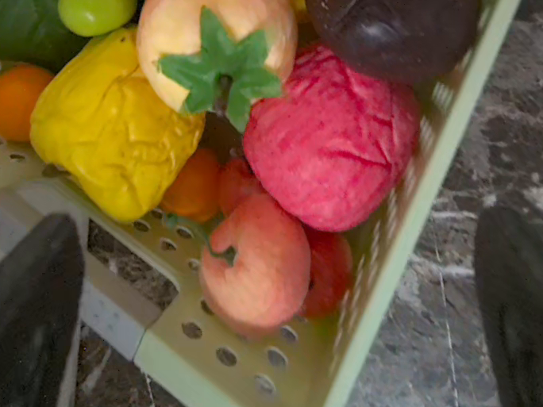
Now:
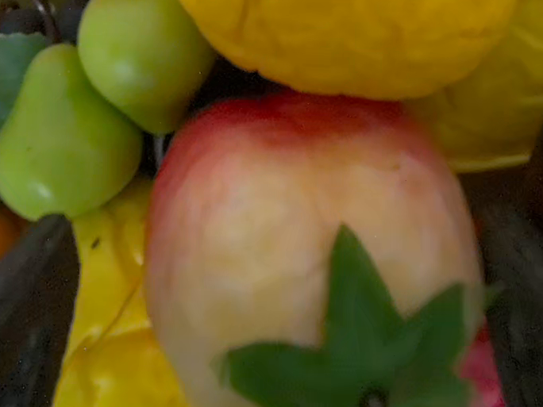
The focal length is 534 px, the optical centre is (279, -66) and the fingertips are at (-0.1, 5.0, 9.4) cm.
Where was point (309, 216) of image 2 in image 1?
[196, 5]
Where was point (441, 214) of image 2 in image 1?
[259, 2]
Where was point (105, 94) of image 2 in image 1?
out of view
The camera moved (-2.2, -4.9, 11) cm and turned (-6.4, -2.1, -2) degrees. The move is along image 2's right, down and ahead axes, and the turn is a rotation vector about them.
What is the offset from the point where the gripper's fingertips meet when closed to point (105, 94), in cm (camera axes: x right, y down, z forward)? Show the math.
In image 1: out of view, so can't triangulate
Estimated depth ≈ 11.5 cm
Right of the camera ≈ -3.8 cm
Down from the camera ≈ 3.2 cm
From the fingertips = (right, down, depth) − fingertips = (-3.8, 3.2, 11.5) − (-0.1, 5.0, 9.4) = (-3.7, -1.8, 2.1) cm
Between the fingers? no
